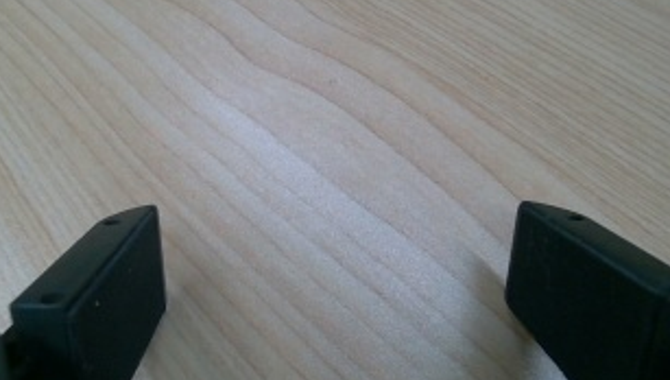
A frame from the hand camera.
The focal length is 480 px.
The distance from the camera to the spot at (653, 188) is 124 millimeters.
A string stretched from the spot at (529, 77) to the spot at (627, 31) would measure 40 millimeters.
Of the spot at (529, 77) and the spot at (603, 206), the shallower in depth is the spot at (603, 206).
